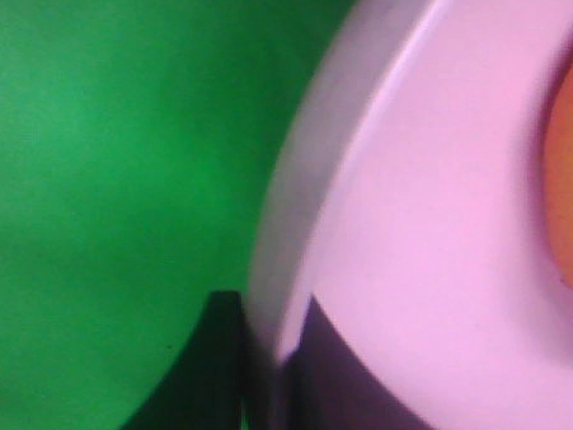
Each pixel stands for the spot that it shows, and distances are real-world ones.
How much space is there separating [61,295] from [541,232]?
15.8 cm

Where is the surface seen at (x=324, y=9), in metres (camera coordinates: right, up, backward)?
(0.015, 0.081, -0.246)

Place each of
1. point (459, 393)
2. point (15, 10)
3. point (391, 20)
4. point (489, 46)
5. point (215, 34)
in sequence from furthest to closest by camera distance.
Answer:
point (215, 34)
point (15, 10)
point (459, 393)
point (489, 46)
point (391, 20)

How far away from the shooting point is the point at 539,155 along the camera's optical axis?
141mm

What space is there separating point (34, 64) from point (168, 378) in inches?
5.60

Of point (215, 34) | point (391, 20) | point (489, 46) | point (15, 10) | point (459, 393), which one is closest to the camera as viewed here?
point (391, 20)

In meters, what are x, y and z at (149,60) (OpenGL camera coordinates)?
(-0.047, 0.053, -0.214)

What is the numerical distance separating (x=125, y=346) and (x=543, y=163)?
168 millimetres

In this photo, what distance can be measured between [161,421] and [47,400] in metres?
0.178

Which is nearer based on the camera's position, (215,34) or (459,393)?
(459,393)

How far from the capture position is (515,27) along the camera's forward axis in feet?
0.384

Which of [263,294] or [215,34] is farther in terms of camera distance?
[215,34]

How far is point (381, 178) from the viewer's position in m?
0.117

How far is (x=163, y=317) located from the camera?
25.1 cm

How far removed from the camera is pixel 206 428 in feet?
0.249

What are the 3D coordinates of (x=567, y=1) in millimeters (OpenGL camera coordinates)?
(52, 40, -121)

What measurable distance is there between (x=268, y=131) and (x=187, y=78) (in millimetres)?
42

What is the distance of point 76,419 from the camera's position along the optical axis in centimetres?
24.3

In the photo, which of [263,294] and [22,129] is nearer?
[263,294]

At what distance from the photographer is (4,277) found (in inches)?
8.29

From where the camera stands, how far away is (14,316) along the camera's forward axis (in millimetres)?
217

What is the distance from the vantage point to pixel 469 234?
5.41 inches

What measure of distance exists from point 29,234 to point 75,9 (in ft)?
0.250
